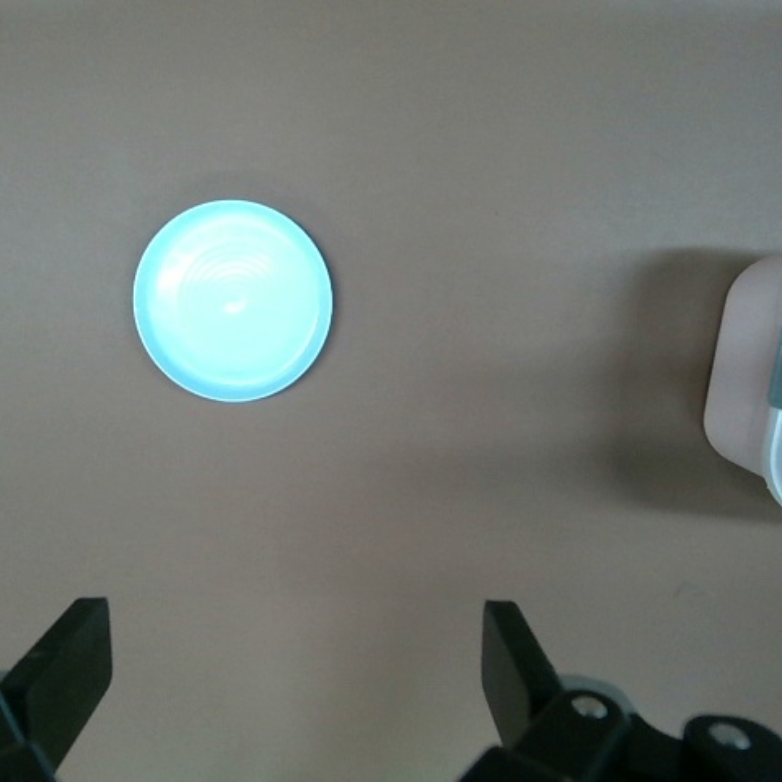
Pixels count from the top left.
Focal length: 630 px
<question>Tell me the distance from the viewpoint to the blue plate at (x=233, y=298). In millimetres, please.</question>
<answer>approx. 598 millimetres</answer>
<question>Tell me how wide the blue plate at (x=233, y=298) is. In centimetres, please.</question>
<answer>approx. 18.6 centimetres</answer>
